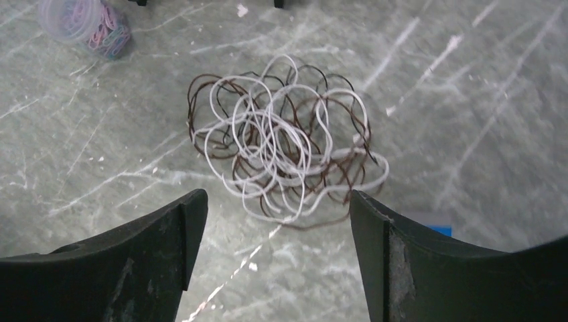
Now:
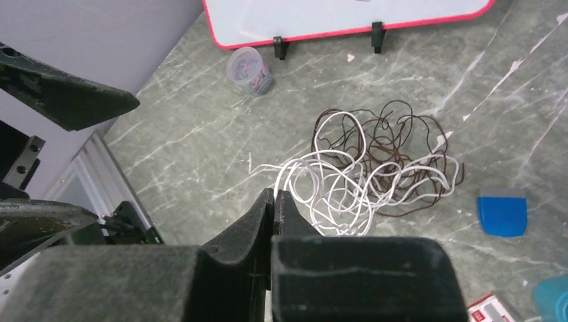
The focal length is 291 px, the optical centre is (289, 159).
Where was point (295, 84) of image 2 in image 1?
[164, 46]
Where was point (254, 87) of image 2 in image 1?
[95, 48]
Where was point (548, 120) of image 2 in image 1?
[485, 121]
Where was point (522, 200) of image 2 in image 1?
[448, 230]
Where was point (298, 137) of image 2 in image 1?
[169, 127]
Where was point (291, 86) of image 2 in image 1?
[157, 50]
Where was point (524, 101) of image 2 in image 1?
[459, 94]
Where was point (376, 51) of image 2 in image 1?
[277, 4]
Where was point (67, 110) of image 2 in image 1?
moved
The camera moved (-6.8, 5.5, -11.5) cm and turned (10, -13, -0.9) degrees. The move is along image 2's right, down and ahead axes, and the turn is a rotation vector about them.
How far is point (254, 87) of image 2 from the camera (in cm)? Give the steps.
In image 1: (95, 48)
Lens distortion: small
With the camera's turn undone = (95, 48) rotated by (-10, 13, 0.9) degrees = (186, 110)
Disparity in x = 186 - 254 = -68 px
Pixels from centre = 186 - 289 = -103 px
Depth = (focal length * move right - pixels from centre * move ahead) / disparity = (291 * (-6.8) - (-103) * (-11.5)) / (-68) = (-1978.8 - 1184.5) / (-68) = -3163.3 / (-68) = 46.5 cm
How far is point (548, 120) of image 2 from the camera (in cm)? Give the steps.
In image 1: (485, 121)
Lens distortion: small
With the camera's turn undone = (485, 121) rotated by (-10, 13, 0.9) degrees = (599, 174)
Disparity in y = 174 - 120 = 54 px
Pixels from centre = 174 - 159 = 15 px
Depth = (focal length * move down - pixels from centre * move ahead) / disparity = (291 * 5.5 - 15 * (-11.5)) / 54 = (1600.5 - (-172.5)) / 54 = 1773 / 54 = 32.8 cm
